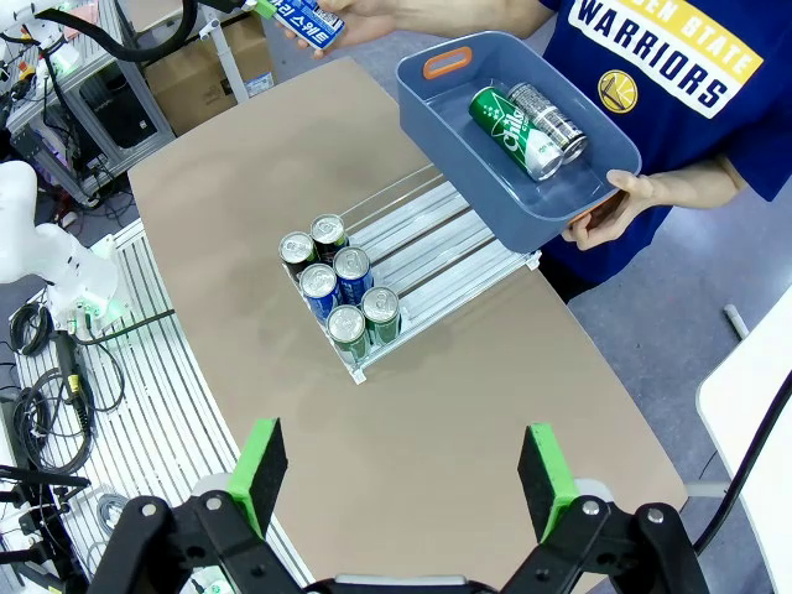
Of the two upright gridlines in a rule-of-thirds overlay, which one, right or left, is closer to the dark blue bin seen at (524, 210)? right
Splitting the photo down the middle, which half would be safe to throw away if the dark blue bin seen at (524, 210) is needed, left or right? left
